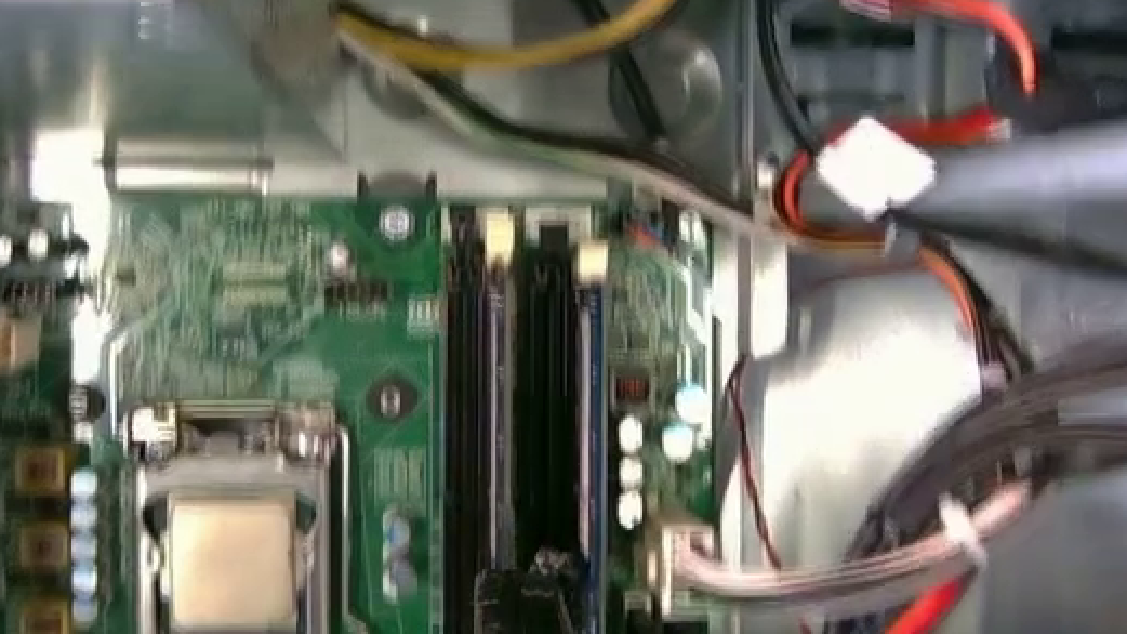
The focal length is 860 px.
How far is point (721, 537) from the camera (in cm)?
22.1
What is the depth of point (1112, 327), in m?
0.168
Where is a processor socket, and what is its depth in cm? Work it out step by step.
Location: (232, 548)
Edge pixels: (165, 566), (295, 566)
Apparent span = 295 - 165 = 130 px
Physical span: about 3.0 cm
Depth = focal length * physical span / apparent span = 860 * 3.0 / 130 = 19.8 cm
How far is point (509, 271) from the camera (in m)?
0.204
